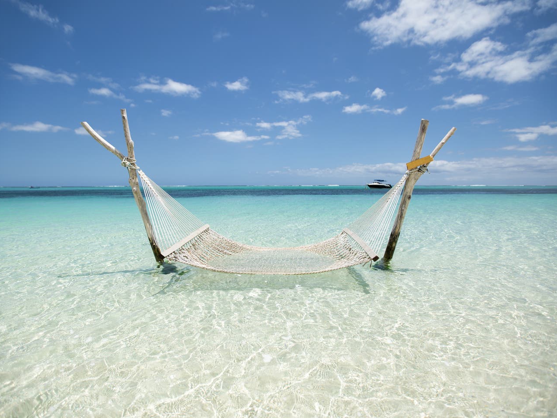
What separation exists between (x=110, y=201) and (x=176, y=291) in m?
22.3

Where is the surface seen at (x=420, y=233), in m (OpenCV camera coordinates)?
(4.05, 0.70, 7.95)

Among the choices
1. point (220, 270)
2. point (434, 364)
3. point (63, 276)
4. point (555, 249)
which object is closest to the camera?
point (434, 364)

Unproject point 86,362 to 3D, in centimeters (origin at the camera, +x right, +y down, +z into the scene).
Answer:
(-167, 133, 229)

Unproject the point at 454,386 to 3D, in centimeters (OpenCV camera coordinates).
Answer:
(133, 135, 211)

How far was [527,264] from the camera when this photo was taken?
5.01m

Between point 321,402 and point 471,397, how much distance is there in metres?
1.08

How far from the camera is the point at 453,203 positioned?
20457 millimetres

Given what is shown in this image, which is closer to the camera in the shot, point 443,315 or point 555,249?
point 443,315

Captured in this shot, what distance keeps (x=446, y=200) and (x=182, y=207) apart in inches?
936

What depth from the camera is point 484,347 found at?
102 inches

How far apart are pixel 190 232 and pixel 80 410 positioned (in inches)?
143

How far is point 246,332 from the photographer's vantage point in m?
2.79

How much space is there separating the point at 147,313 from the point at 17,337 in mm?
1183

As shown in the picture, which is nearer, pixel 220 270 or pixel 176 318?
pixel 176 318

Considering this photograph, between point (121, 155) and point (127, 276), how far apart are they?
6.37 ft

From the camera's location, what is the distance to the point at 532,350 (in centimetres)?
254

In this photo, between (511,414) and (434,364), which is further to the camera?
(434,364)

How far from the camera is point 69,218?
11089 millimetres

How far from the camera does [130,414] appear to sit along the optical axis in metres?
1.83

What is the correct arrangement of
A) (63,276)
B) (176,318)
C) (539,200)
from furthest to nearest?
(539,200), (63,276), (176,318)

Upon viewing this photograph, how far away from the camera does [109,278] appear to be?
4.20m

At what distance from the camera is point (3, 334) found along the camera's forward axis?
2.64m
